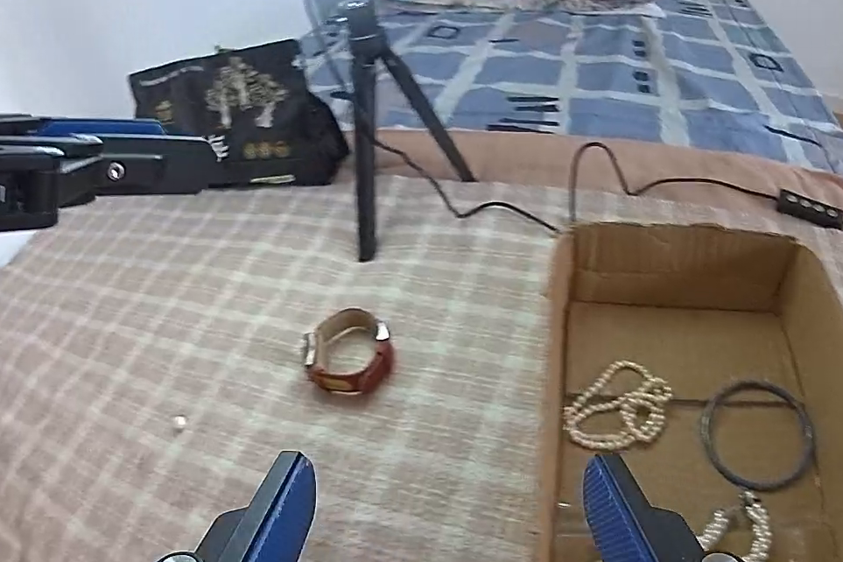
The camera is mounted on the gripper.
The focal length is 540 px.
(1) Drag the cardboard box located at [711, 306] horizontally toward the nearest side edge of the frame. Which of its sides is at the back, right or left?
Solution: left
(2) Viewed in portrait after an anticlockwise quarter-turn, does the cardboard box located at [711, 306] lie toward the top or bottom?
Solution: top
